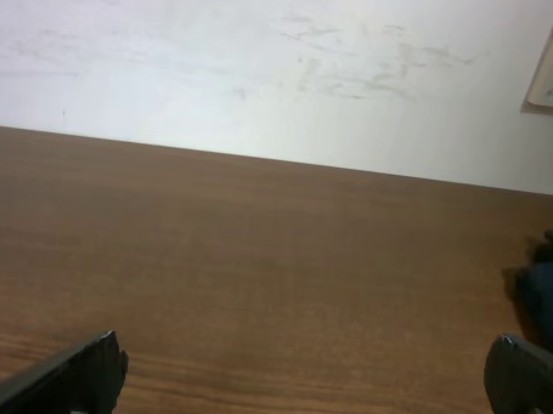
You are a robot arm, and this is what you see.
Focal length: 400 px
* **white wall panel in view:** yes
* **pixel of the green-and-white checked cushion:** not in this picture
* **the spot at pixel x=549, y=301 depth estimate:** 0.348m
